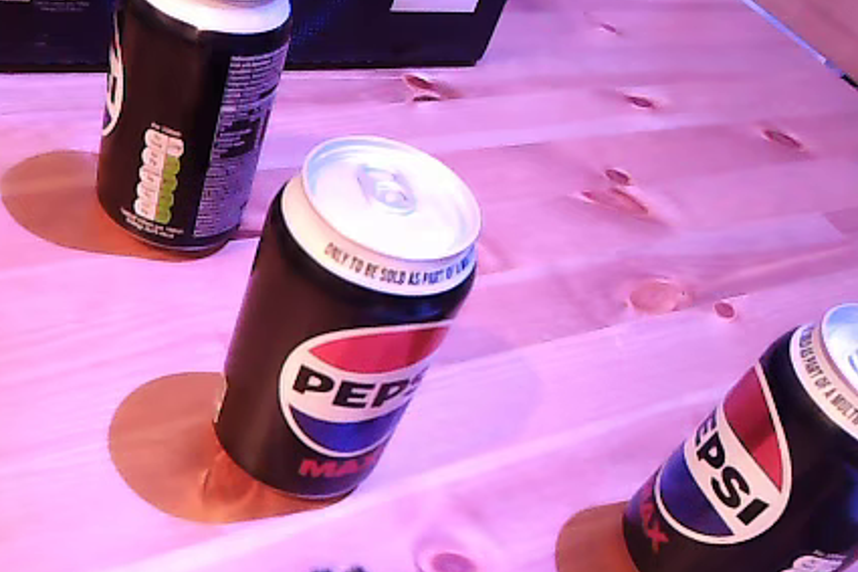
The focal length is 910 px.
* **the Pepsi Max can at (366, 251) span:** 119 millimetres.
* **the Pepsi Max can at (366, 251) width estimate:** 61 millimetres.
